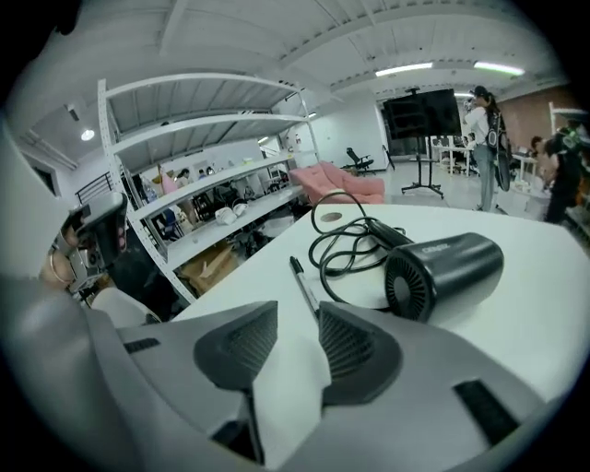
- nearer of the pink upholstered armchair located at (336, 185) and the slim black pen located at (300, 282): slim black pen
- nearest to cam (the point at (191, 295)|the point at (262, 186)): point at (191, 295)
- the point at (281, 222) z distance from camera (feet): 4.9
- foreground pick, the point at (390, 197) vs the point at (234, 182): point at (390, 197)
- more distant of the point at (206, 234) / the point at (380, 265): point at (206, 234)
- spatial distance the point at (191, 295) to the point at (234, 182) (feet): 13.1
